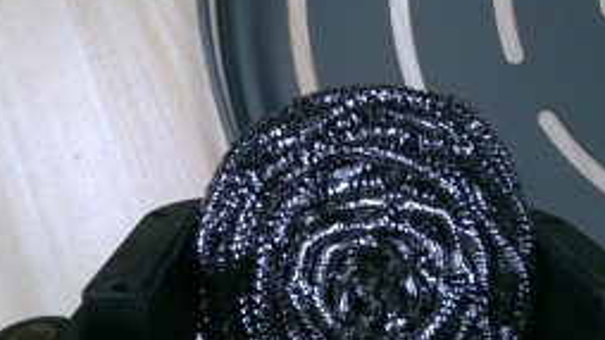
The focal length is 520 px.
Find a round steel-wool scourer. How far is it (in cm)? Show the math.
Location: (365, 238)
Endpoints: (203, 266), (529, 266)
Size in pixels = 529 − 203 = 326 px
Actual size ≈ 4.5 cm
Distance from the camera = focal length × actual size / size in pixels = 520 × 4.5 / 326 = 7.2 cm
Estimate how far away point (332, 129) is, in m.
0.071
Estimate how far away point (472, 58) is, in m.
0.201
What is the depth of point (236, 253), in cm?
7.2
